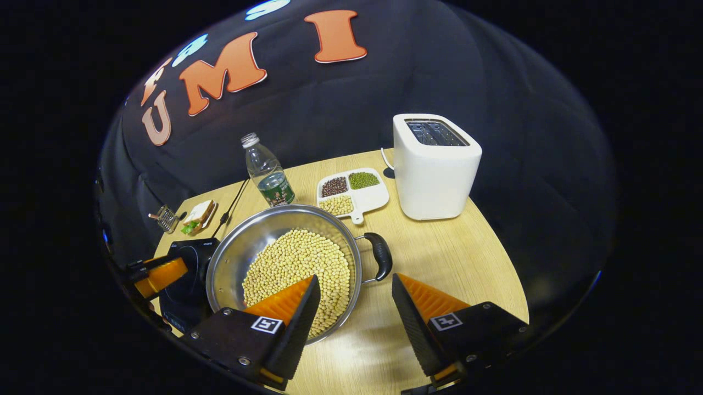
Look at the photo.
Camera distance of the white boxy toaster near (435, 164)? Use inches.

9.0

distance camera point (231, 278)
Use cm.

23.6

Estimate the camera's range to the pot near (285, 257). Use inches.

11.0

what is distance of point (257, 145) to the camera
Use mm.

262

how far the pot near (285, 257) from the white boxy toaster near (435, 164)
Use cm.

29.6

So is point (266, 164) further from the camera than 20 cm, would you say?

yes

